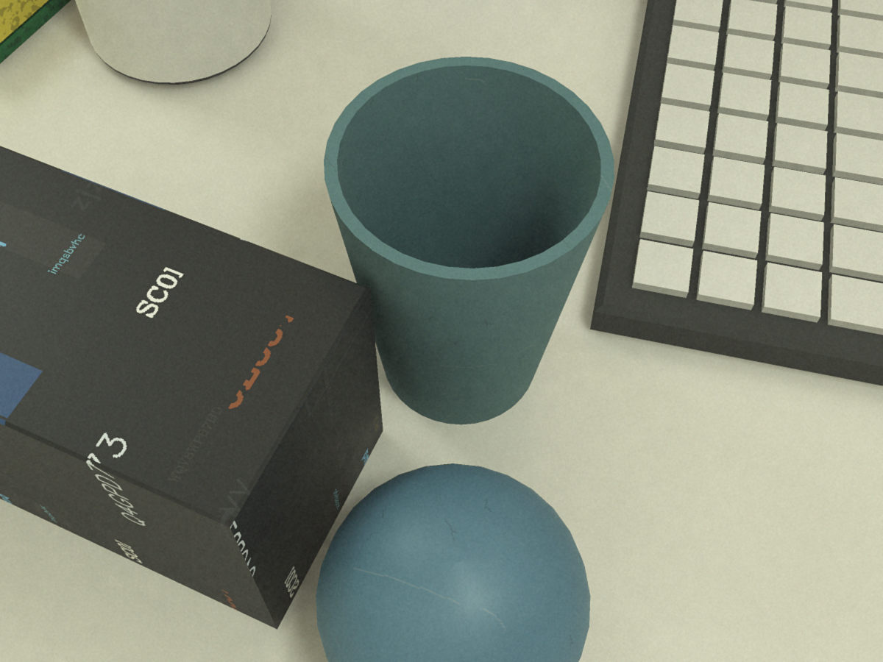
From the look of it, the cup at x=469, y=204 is 285 millimetres from the camera.
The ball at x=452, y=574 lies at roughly 209 millimetres from the camera.
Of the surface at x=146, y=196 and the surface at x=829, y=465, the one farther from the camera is the surface at x=146, y=196.
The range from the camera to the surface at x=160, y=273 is 232 millimetres.
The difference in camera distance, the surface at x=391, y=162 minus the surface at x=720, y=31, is -99 millimetres.
